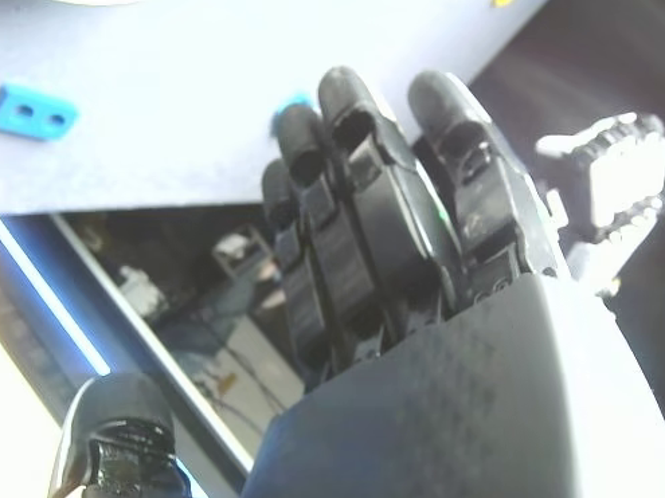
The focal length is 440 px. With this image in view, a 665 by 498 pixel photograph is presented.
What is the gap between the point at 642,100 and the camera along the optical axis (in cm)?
80.7

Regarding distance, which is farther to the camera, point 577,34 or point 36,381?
point 577,34

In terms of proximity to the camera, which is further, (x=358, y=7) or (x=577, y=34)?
(x=577, y=34)

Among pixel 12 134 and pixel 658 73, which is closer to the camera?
pixel 12 134

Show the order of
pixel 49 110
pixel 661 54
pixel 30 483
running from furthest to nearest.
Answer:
pixel 661 54, pixel 30 483, pixel 49 110

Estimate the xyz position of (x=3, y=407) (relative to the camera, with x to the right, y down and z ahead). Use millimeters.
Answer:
(-313, 151, 426)

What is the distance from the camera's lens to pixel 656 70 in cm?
78.8

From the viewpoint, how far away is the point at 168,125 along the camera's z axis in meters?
0.369

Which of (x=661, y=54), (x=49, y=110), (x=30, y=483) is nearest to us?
(x=49, y=110)

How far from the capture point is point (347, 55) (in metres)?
0.479

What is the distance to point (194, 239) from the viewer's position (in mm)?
1429

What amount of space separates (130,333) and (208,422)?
14.6 centimetres

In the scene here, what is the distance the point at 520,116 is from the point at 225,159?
2.209ft

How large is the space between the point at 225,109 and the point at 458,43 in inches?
16.71

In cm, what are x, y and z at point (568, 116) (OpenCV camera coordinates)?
(46.3, -26.0, 86.0)

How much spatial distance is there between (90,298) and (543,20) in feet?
2.925

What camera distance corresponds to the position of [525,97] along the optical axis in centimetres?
88.1

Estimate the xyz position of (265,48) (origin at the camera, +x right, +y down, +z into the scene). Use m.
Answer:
(-0.054, -0.163, 0.381)

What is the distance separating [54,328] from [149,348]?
0.336ft

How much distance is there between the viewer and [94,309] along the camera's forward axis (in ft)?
1.808

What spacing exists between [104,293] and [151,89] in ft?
1.129

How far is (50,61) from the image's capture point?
263 millimetres

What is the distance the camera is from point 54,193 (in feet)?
1.106
